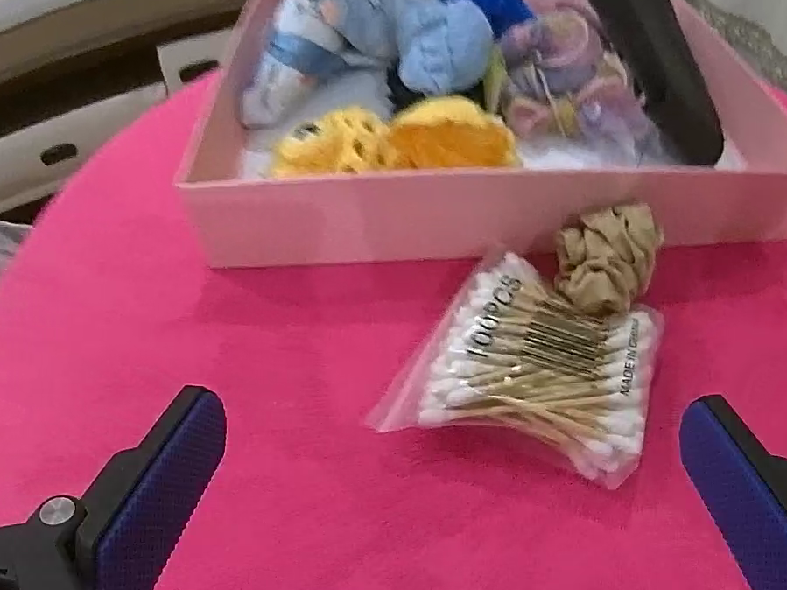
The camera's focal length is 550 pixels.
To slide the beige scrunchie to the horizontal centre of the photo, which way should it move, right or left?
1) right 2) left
2
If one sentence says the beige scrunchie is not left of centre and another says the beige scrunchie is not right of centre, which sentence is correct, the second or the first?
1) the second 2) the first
2
